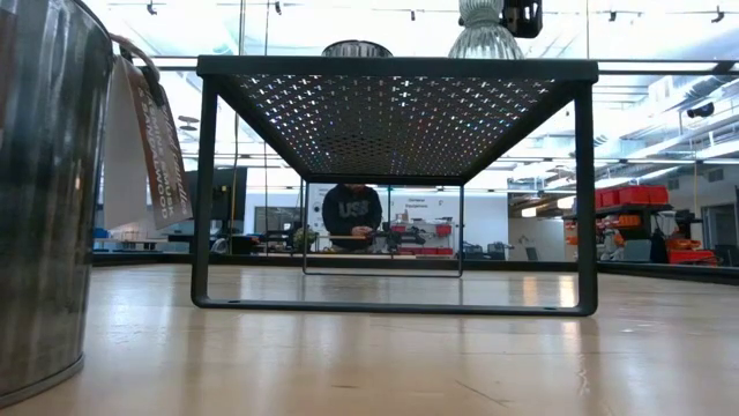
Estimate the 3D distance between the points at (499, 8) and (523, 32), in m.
0.038
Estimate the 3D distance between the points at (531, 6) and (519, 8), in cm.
2.6
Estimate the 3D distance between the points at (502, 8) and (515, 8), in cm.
1.7
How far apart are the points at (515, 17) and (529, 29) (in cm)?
1.9
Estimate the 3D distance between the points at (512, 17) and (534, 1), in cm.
2.9
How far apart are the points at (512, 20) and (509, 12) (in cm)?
0.9
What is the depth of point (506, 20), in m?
0.396
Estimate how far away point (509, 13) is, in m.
0.387
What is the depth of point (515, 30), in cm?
39.7
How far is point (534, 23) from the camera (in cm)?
37.5
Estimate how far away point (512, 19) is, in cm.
39.1
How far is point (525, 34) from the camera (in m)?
0.391
